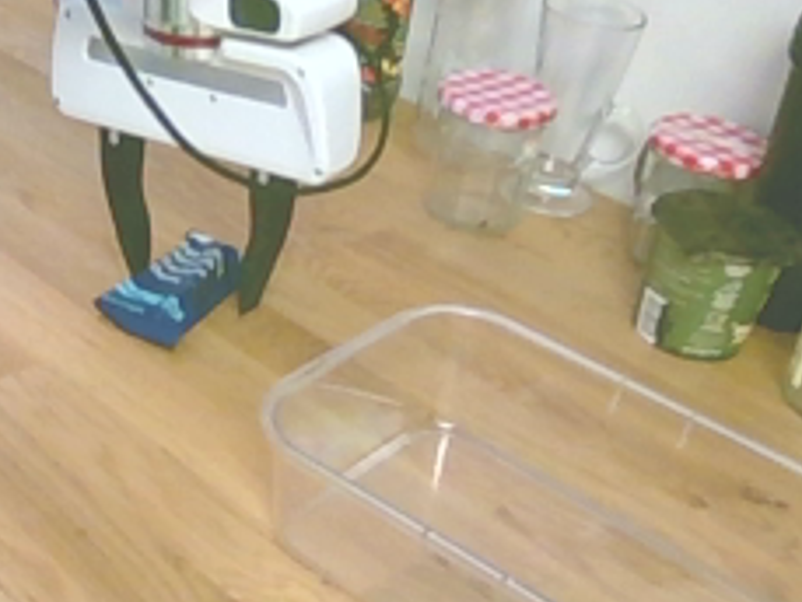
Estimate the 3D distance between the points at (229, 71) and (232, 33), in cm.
3.6
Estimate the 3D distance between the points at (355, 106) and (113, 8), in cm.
15.2
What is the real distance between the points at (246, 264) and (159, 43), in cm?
13.7
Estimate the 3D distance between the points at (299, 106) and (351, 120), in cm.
3.3
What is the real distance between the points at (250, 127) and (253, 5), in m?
0.073
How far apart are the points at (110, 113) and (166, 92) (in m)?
0.047
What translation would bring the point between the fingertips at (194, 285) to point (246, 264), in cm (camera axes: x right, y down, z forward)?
3.2, -0.7, -4.6
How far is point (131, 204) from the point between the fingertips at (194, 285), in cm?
6.3
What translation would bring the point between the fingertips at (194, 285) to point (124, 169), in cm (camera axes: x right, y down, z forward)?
-4.3, -6.8, -2.1
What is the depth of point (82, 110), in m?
0.824
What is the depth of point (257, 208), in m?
0.787
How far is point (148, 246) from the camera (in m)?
0.871
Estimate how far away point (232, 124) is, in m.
0.763
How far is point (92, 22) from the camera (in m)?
0.790
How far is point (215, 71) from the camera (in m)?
0.758
